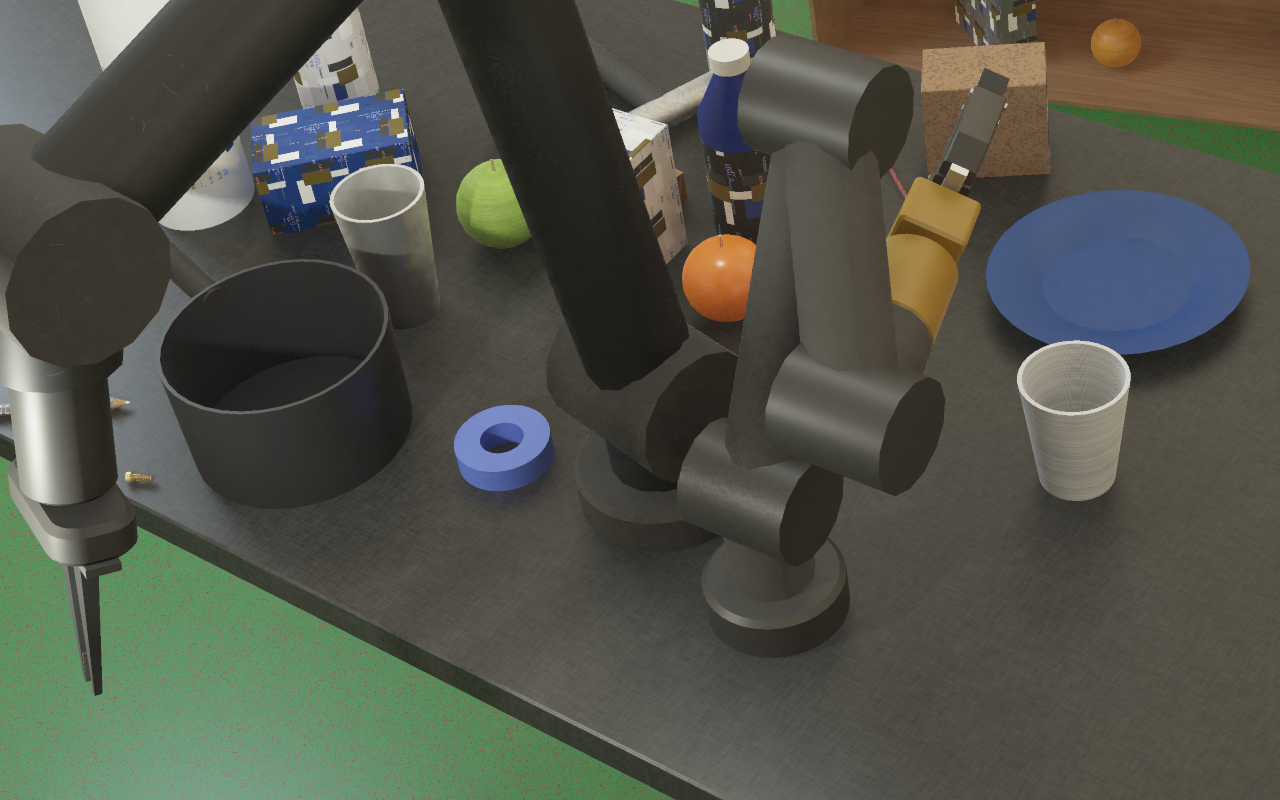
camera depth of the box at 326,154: 1.94 meters
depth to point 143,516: 1.77 meters
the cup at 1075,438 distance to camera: 1.58 meters
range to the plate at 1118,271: 1.79 meters
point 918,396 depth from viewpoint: 1.38 meters
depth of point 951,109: 1.86 meters
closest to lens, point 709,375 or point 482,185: point 709,375
